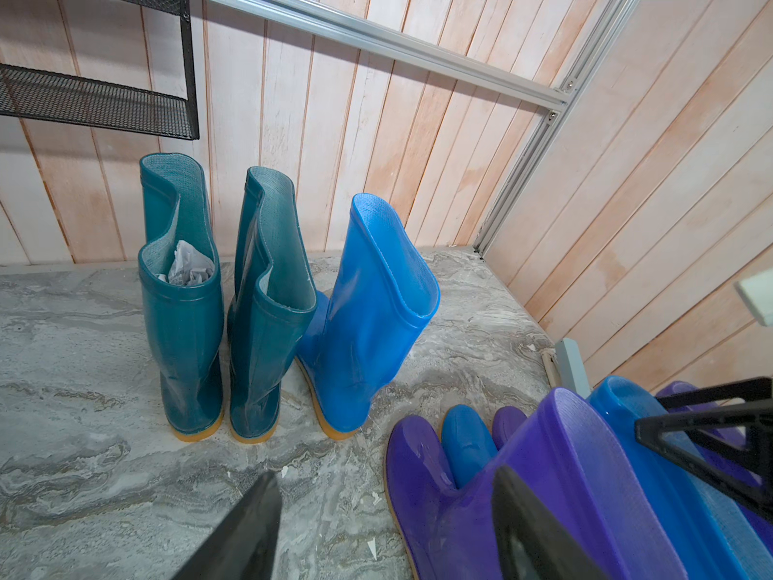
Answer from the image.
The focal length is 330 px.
* **left or right from the gripper to the blue boot at pixel (372,311):** left
* **the blue boot at pixel (372,311) approach depth from fingertips:** 0.202 metres
